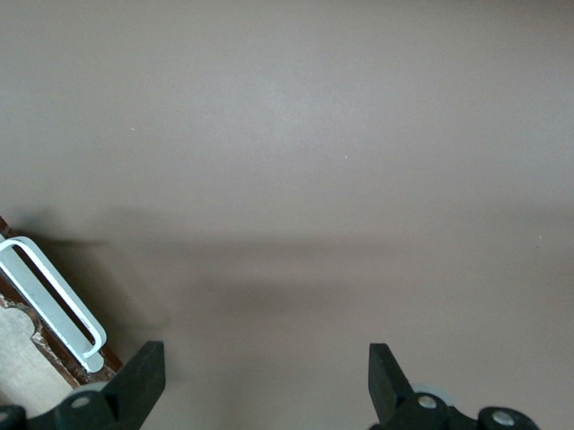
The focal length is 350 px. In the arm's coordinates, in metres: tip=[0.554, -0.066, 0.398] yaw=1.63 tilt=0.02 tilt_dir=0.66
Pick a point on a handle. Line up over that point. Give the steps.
Handle: pixel (54, 301)
Where the gripper would land: (278, 207)
Offset right in the picture: about -0.283 m
Offset up in the picture: about -0.096 m
Picture right, in the arm's axes = (cos(yaw), sin(yaw)) = (cos(1.63), sin(1.63)) = (-0.059, 0.998)
Picture up, in the arm's axes = (-sin(yaw), cos(yaw)) = (-0.998, -0.059)
Move = offset right * picture right + offset up * picture up = -0.283 * (-0.059, 0.998) + (-0.096) * (-0.998, -0.059) = (0.113, -0.277) m
Goal = tip + move = (0.554, -0.066) + (0.113, -0.277) = (0.667, -0.343) m
Length of the move = sqrt(0.113^2 + (-0.277)^2) = 0.299 m
Already lined up (within 0.02 m)? 0.299 >= 0.02, so no
